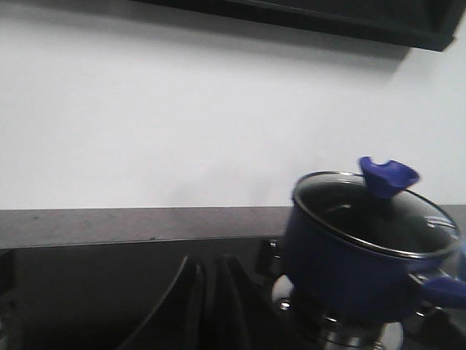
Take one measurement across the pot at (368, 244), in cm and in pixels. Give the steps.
Physical size ≈ 15.8 cm
Edge pixels: (359, 159), (386, 322)
Size in the image = √((386 − 359)² + (322 − 159)²) = 165 px
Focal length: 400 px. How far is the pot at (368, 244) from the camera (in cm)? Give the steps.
Distance = focal length × physical size ÷ size in the image = 400 × 15.8 ÷ 165 = 38.3 cm
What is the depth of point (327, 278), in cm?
38.3
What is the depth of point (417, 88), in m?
0.70
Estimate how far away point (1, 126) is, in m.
0.54
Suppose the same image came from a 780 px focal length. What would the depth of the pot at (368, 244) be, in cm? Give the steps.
Distance = focal length × physical size ÷ size in the image = 780 × 15.8 ÷ 165 = 74.7 cm
